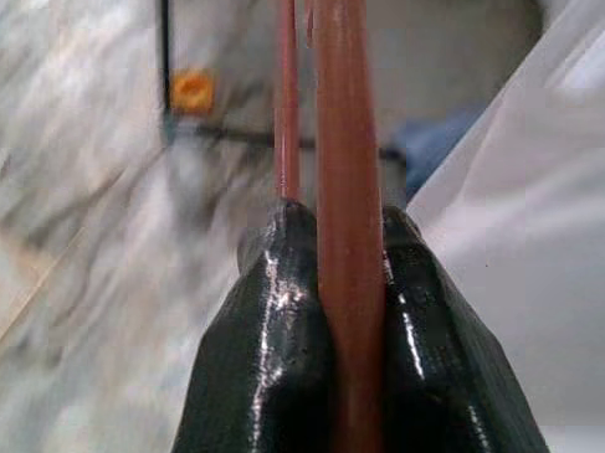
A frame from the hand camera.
71 inches: is pixel (408, 127) farther than that from the camera?
no
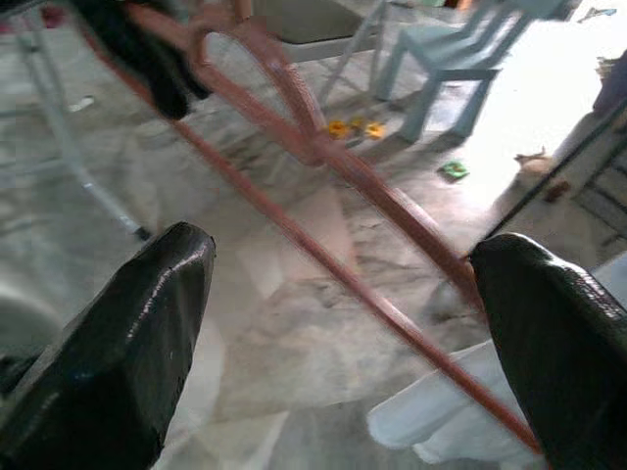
10 inches: is pixel (204, 443) farther than that from the camera?
yes
